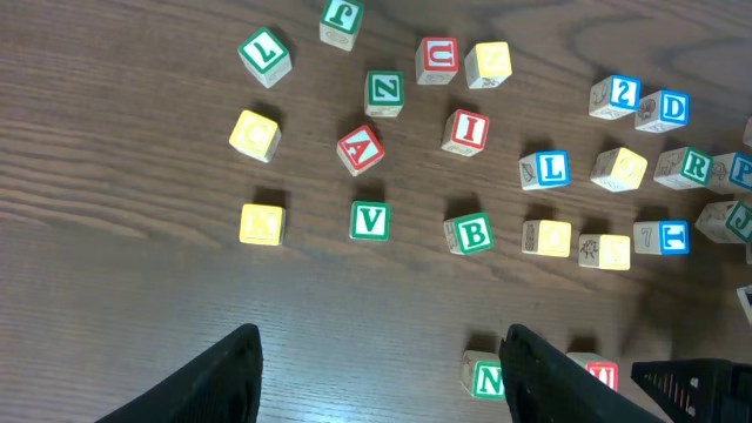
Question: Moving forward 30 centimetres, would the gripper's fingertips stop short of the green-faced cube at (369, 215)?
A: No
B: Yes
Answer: A

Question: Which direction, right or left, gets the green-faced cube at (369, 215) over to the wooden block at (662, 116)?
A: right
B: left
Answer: A

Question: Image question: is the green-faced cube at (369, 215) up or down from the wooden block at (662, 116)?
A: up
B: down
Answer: B

